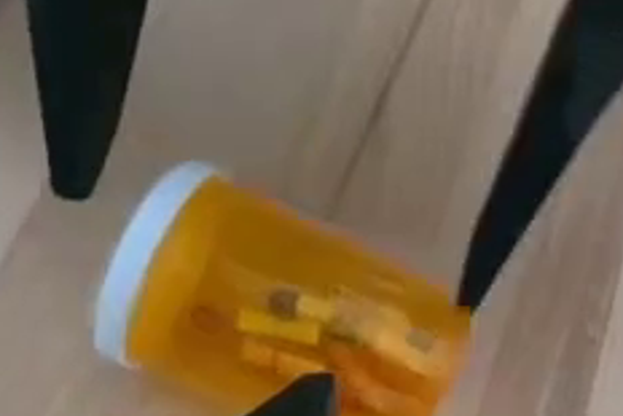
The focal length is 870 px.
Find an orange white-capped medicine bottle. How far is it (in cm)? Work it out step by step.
Location: (248, 301)
Endpoints: (119, 242), (441, 396)
Span in the image = sqrt((441 - 119)^2 + (396 - 242)^2) = 357 px
Actual span: about 6.8 cm
Depth = focal length * actual span / span in the image = 870 * 6.8 / 357 = 16.6 cm
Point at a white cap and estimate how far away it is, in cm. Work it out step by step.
Location: (175, 186)
Endpoints: (103, 355), (187, 161)
Span in the image = sqrt((187 - 103)^2 + (355 - 161)^2) = 211 px
Actual span: about 4.1 cm
Depth = focal length * actual span / span in the image = 870 * 4.1 / 211 = 16.9 cm
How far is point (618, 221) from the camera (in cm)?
22.5
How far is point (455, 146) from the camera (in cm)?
23.0
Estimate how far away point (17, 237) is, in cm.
20.4
